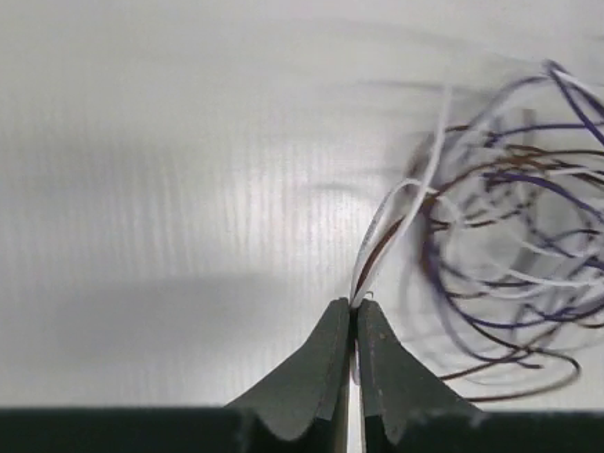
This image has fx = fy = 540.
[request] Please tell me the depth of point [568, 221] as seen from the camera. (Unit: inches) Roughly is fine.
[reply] Roughly 10 inches
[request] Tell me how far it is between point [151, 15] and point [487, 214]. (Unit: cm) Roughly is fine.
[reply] Roughly 16 centimetres
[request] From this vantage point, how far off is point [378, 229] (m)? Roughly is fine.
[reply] Roughly 0.22 metres
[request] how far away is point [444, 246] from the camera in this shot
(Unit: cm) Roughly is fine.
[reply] Roughly 23 centimetres
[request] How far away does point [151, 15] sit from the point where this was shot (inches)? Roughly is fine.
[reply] Roughly 8 inches
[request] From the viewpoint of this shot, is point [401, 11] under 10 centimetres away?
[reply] No
